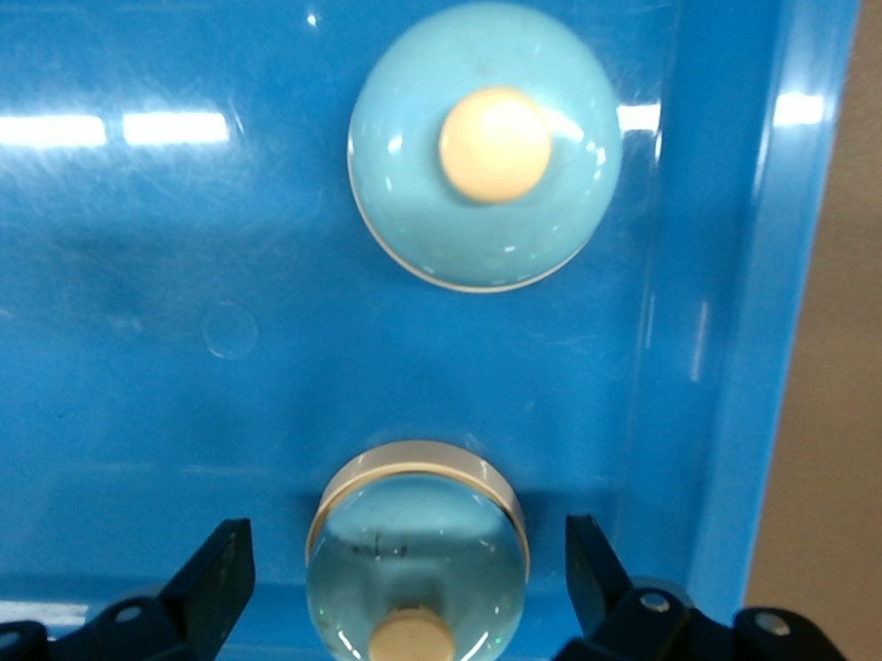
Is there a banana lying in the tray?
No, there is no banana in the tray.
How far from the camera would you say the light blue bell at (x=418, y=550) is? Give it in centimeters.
12.8 cm
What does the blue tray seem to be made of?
It seems to be made of shiny plastic.
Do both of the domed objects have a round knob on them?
Yes, both do.
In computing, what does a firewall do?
A firewall monitors network traffic and blocks connections that aren't allowed.
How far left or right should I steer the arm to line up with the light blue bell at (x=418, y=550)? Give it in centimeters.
0.4 cm right
